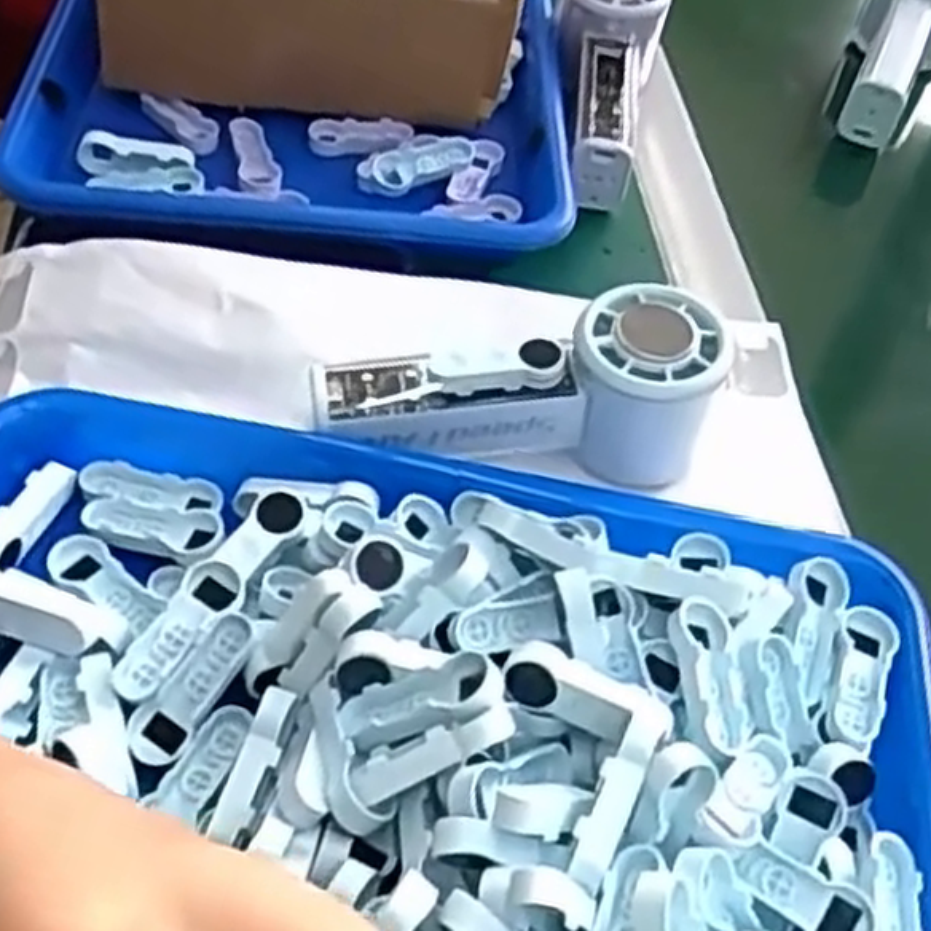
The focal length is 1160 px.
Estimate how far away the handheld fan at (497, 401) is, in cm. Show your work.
Edges: (315, 366), (699, 433)
Actual span ~ 14.6 cm
Span in the image = sqrt((699 - 315)**2 + (433 - 366)**2) = 390 px
Depth = focal length * actual span / span in the image = 1160 * 14.6 / 390 = 43.4 cm
